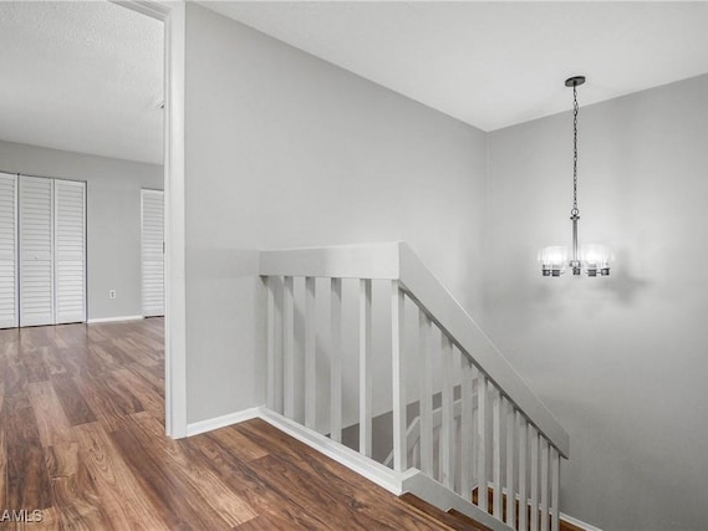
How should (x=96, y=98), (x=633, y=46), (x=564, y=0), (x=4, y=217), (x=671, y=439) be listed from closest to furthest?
(x=564, y=0), (x=633, y=46), (x=671, y=439), (x=96, y=98), (x=4, y=217)

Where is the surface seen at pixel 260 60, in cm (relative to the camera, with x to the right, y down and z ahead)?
(-48, -106, 207)

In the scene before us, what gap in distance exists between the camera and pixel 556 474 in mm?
2500

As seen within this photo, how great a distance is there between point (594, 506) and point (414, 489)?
2.52 meters

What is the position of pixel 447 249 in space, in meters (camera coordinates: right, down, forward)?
(0.78, -0.14, 3.33)

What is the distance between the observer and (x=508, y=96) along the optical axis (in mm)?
2918

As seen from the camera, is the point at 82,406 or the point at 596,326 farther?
the point at 596,326

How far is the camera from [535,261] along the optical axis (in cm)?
343

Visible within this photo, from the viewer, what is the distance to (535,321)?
3417 millimetres

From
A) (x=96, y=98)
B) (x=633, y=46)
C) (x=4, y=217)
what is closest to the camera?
(x=633, y=46)

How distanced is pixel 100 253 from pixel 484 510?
217 inches

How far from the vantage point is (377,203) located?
2705 millimetres

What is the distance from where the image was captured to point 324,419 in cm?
230

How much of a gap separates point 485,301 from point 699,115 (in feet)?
6.59

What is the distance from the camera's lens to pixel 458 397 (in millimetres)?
3182

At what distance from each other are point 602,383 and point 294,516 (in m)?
2.76

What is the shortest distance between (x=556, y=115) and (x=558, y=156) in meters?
0.33

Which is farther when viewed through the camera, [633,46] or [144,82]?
[144,82]

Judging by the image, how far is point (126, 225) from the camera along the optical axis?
5607mm

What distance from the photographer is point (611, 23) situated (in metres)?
2.00

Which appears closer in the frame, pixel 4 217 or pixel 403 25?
pixel 403 25

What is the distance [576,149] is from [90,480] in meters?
3.59

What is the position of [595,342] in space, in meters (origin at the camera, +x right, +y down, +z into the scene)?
(1.86, 0.59, 3.08)
